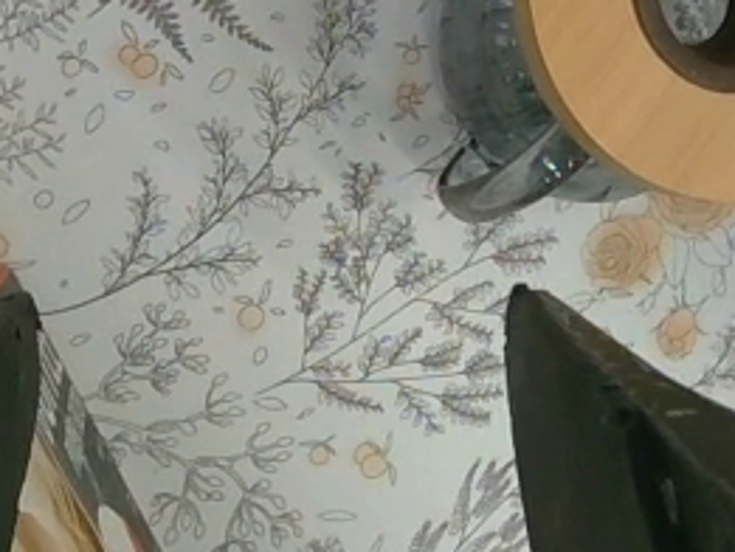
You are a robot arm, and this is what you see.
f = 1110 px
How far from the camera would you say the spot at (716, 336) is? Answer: approx. 434 millimetres
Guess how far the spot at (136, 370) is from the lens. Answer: approx. 375 millimetres
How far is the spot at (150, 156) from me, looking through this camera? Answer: approx. 370 millimetres
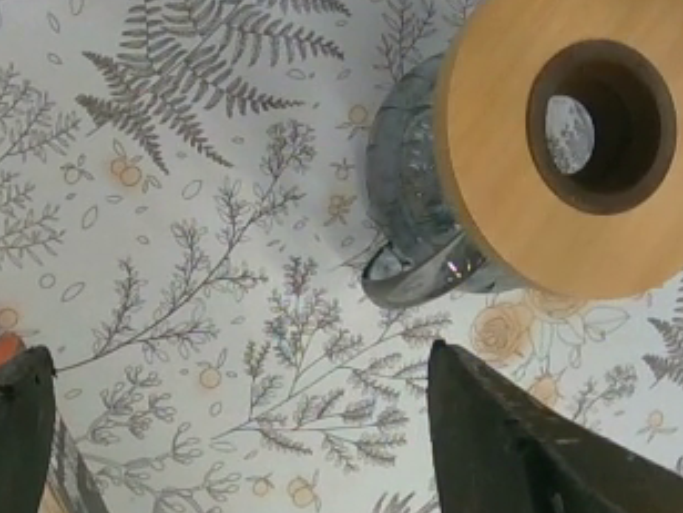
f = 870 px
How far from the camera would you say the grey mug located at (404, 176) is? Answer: approx. 357 millimetres
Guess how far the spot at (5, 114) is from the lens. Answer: approx. 346 millimetres
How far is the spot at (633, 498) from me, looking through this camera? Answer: approx. 87 millimetres
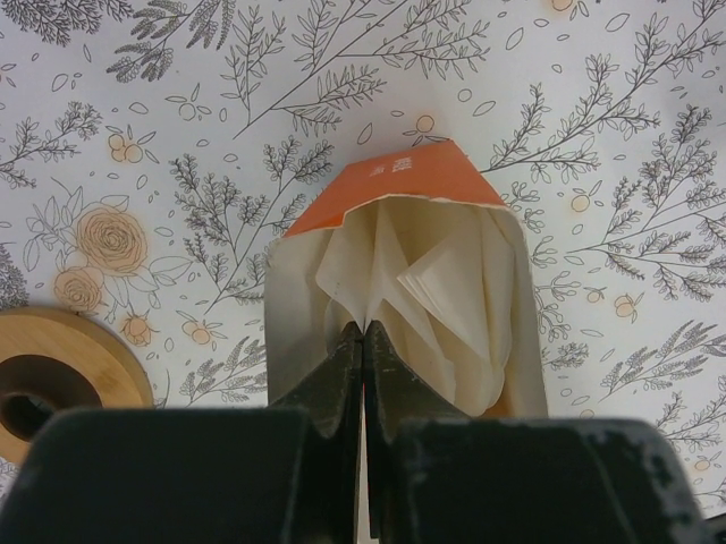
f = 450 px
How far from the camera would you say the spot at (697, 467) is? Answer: approx. 287 millimetres
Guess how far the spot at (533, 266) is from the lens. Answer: approx. 240 millimetres
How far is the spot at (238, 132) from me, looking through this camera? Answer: approx. 219 millimetres
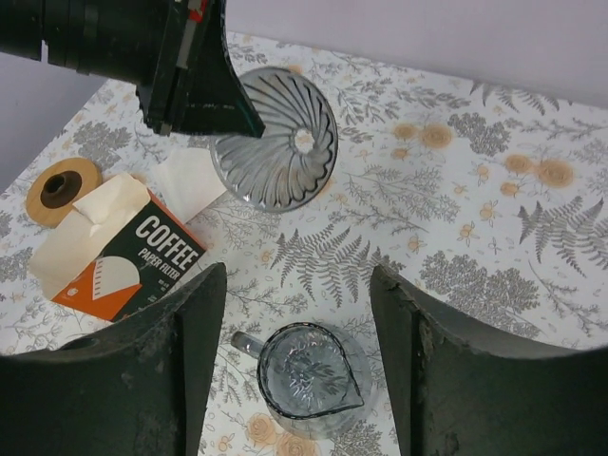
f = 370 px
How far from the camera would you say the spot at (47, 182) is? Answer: approx. 566 millimetres
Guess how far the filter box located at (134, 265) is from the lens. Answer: approx. 401 millimetres
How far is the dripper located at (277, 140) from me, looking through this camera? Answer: approx. 303 millimetres
